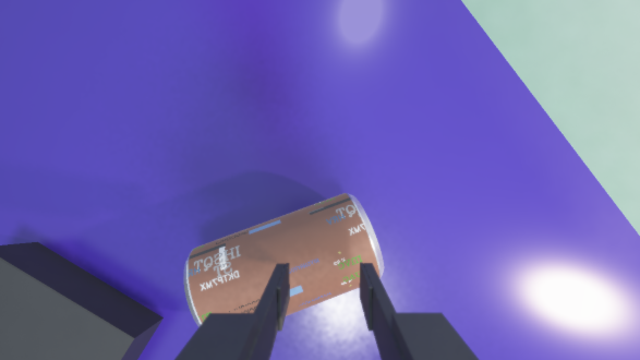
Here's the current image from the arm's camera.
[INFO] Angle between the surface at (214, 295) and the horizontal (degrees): 3
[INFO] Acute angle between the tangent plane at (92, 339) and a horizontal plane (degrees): 0
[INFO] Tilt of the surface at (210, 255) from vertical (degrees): 42
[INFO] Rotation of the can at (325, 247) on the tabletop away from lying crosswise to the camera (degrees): 20
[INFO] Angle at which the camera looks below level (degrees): 82
